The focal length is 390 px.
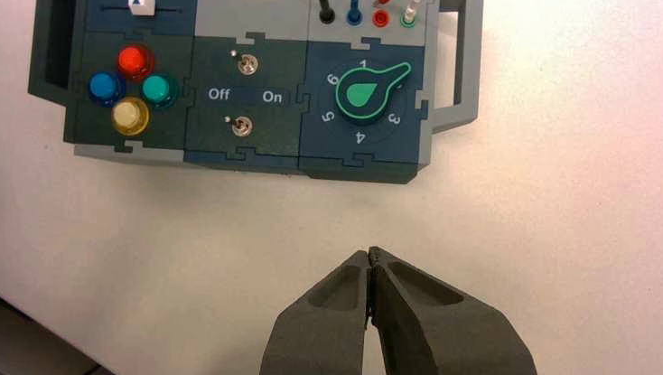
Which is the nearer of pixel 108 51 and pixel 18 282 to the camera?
pixel 108 51

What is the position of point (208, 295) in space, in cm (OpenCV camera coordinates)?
(-13.2, 11.7, 41.6)

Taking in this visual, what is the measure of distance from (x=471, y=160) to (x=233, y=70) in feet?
0.813

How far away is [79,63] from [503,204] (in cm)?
42.2

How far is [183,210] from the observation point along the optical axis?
42.3cm

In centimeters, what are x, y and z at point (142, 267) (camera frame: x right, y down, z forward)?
(-20.6, 8.7, 42.6)

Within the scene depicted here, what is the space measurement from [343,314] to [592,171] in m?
0.402

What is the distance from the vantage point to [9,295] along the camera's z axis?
44.2 cm

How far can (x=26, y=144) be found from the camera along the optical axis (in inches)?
17.57

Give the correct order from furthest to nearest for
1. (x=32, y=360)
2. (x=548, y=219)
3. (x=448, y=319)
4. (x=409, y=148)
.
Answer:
(x=32, y=360), (x=548, y=219), (x=409, y=148), (x=448, y=319)

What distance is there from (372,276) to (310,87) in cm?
23.8

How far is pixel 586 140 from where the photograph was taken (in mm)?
383

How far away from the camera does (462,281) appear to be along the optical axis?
389 millimetres

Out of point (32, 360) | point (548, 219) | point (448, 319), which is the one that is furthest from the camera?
point (32, 360)

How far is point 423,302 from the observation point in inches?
3.56

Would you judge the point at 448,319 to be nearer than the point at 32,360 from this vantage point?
Yes

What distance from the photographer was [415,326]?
8.0cm

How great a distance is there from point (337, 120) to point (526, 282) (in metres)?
0.255

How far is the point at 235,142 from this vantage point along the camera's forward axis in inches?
13.00

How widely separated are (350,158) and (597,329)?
30.9 centimetres

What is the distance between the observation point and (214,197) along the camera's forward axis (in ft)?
1.380

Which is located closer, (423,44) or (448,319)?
(448,319)

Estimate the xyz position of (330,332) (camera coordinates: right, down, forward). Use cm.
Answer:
(0.0, 2.9, 7.5)
